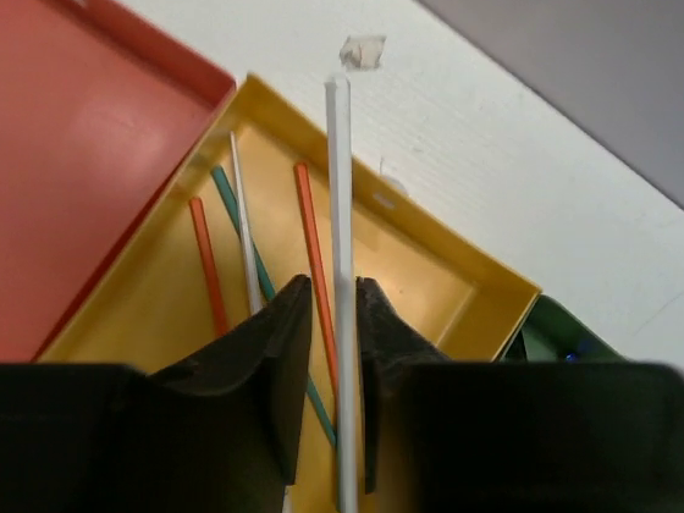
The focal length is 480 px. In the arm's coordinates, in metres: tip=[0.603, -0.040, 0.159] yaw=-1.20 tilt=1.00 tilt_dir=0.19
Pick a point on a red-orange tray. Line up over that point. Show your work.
Red-orange tray: at (80, 167)
Going straight down, the gripper lands at: (281, 281)
Gap right in the image ≈ -0.111 m
Gap up in the image ≈ 0.062 m
Image right, in the arm's axes = (cos(yaw), sin(yaw)) = (cos(-1.20), sin(-1.20)) = (0.362, -0.932)
Image up, in the arm's axes = (-sin(yaw), cos(yaw)) = (0.932, 0.362)
Move = gap right × image right + gap up × image up = -0.111 × (0.362, -0.932) + 0.062 × (0.932, 0.362) = (0.018, 0.126) m
Goal = tip + move = (0.603, -0.040) + (0.018, 0.126) = (0.621, 0.086) m
Distance to move = √(0.018² + 0.126²) = 0.127 m
Lined up already (within 0.02 m)? 0.127 ≥ 0.02, so no
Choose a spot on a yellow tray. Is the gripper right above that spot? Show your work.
Yellow tray: at (428, 283)
Going straight down, the gripper lands at: (281, 281)
Gap right in the image ≈ 0.092 m
Gap up in the image ≈ -0.001 m
Image right, in the arm's axes = (cos(yaw), sin(yaw)) = (cos(-1.20), sin(-1.20)) = (0.362, -0.932)
Image up, in the arm's axes = (-sin(yaw), cos(yaw)) = (0.932, 0.362)
Move = gap right × image right + gap up × image up = 0.092 × (0.362, -0.932) + (-0.001) × (0.932, 0.362) = (0.032, -0.086) m
Goal = tip + move = (0.603, -0.040) + (0.032, -0.086) = (0.635, -0.126) m
Distance to move = √(0.032² + (-0.086)²) = 0.092 m
Lined up (within 0.02 m)? 0.092 ≥ 0.02, so no
